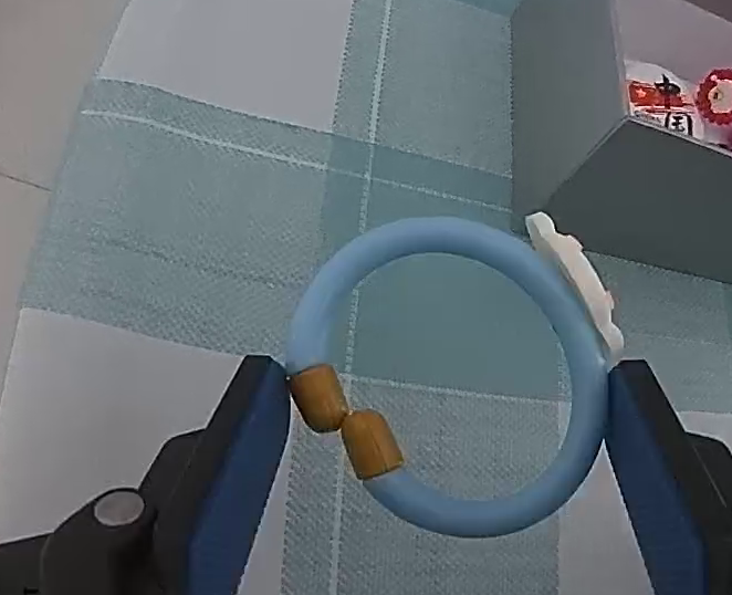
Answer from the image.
(1) is point <712, 540> behind point <596, 87> depth-wise
Write 1 for yes and 0 for no.
Solution: 0
(2) is point <504, 9> behind point <592, 592> depth-wise
Write 1 for yes and 0 for no.
Solution: 1
(3) is point <602, 374> behind point <396, 315> depth-wise
Write 1 for yes and 0 for no.
Solution: 0
(4) Let me know the depth of point <614, 102>. Roughly is fine.
Solution: It's 6 in away.
